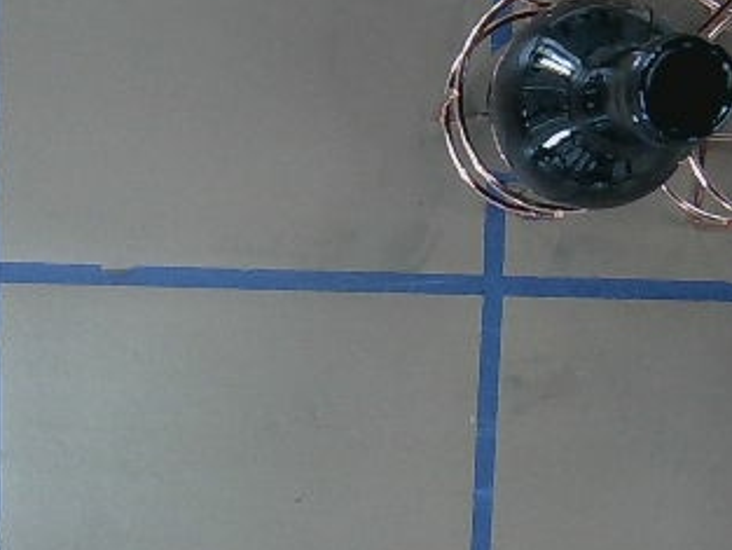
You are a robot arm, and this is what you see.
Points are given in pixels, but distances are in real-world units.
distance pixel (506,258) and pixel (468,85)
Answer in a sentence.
Between pixel (506,258) and pixel (468,85), the distance is 8.4 centimetres.
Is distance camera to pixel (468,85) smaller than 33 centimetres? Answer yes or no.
No.
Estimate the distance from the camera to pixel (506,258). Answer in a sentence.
The range from the camera to pixel (506,258) is 52.7 centimetres.
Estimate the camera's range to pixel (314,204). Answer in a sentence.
Looking through the camera, pixel (314,204) is about 52.6 centimetres away.
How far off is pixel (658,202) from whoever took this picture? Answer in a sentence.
The camera sees pixel (658,202) at a depth of 52.5 centimetres.
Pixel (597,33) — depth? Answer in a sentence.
The picture puts pixel (597,33) at a depth of 35.7 centimetres.
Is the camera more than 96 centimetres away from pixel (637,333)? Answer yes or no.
No.
